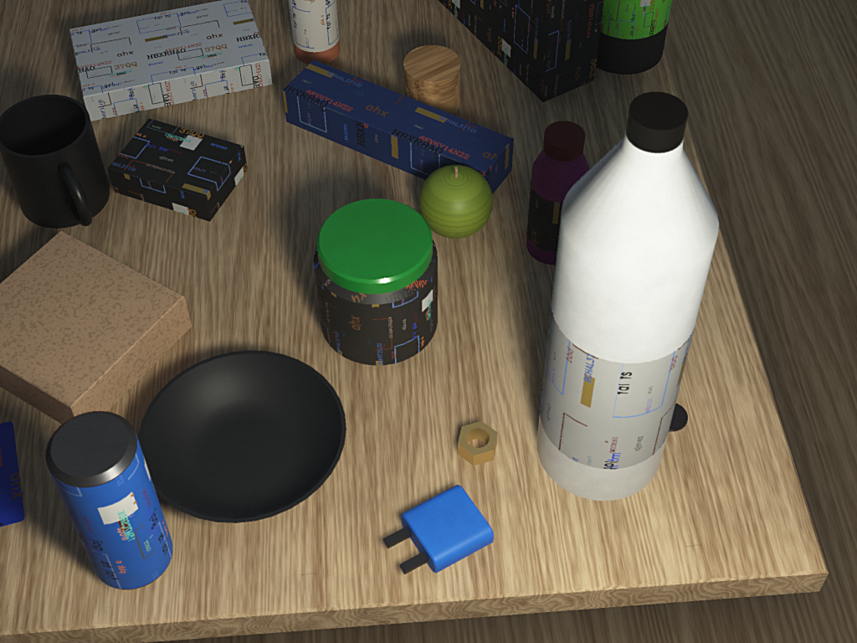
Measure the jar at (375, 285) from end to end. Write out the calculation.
Actual span: about 12.2 cm
Opposite edges: (375, 198), (375, 365)
Span in pixels = 365 - 198 = 167 px
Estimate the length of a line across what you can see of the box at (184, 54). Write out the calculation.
Actual span: about 16.4 cm
Opposite edges: (78, 75), (260, 39)
Span in pixels = sqrt((260 - 78)^2 + (75 - 39)^2) = 186 px
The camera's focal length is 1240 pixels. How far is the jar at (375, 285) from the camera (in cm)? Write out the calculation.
Depth = focal length * actual span / span in pixels = 1240 * 12.2 / 167 = 90.6 cm
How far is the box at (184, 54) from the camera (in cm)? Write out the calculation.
Depth = focal length * actual span / span in pixels = 1240 * 16.4 / 186 = 109.3 cm
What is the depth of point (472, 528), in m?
0.817
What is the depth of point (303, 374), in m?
0.887
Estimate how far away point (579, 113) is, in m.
1.103
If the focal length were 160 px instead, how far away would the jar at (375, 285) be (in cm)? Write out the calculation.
Depth = focal length * actual span / span in pixels = 160 * 12.2 / 167 = 11.7 cm
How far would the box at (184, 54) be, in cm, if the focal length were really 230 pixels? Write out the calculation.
Depth = focal length * actual span / span in pixels = 230 * 16.4 / 186 = 20.3 cm
